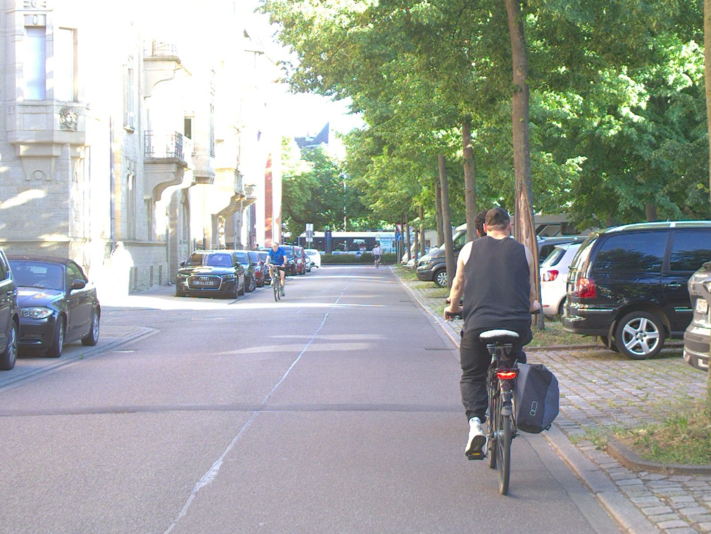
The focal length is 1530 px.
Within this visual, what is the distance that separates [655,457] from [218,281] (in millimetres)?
37437

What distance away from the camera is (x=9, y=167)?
4142cm

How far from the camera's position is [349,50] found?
74.1ft

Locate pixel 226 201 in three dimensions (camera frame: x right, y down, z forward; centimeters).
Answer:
(-625, -316, 7410)

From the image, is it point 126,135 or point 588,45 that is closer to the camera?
point 588,45

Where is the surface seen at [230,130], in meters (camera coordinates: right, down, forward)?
(-6.06, -6.53, 74.04)

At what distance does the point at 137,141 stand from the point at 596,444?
38.9m

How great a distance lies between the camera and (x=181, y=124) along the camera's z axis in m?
61.2

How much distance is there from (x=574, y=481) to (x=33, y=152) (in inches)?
1320

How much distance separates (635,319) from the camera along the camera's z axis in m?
19.5

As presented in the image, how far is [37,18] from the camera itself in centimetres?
4099

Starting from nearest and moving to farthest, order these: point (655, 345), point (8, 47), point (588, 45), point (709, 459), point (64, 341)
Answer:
point (709, 459)
point (655, 345)
point (64, 341)
point (588, 45)
point (8, 47)

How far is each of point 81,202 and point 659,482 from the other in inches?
1320

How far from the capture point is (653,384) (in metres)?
15.8

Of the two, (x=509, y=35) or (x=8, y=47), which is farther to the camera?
(x=8, y=47)

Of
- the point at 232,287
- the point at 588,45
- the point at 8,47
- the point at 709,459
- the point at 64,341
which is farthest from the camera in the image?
the point at 232,287

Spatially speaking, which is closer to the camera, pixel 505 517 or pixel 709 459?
pixel 505 517

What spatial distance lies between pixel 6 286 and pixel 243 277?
29.0 meters

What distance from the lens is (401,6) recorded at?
72.0ft

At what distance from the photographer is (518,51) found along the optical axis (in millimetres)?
23393

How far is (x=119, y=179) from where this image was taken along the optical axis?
46950mm

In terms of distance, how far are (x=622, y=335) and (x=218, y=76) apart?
43.7 m

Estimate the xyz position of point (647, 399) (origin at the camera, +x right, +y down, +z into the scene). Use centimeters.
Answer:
(275, 124, 1437)
